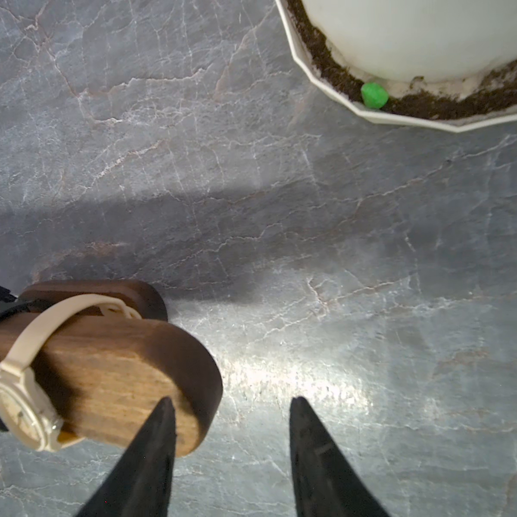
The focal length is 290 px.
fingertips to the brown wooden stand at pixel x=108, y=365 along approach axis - 1.0 cm
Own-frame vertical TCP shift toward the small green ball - up
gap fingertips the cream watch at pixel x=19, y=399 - 8.1 cm
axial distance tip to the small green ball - 9.0 cm
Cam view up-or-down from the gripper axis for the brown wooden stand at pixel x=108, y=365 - up
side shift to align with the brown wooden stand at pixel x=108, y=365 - left by 4.3 cm
